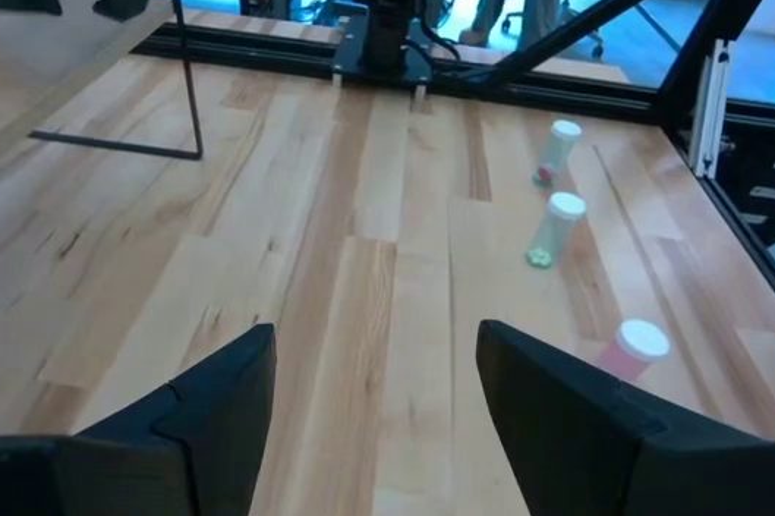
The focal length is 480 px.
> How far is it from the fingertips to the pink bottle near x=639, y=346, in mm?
230 mm.
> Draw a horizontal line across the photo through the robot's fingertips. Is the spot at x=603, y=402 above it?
No.
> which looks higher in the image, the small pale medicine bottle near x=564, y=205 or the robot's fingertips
The small pale medicine bottle near x=564, y=205.
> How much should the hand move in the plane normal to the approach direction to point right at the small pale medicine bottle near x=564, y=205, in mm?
165 mm right and 28 mm down.
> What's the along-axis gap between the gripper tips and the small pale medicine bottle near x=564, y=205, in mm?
256 mm.
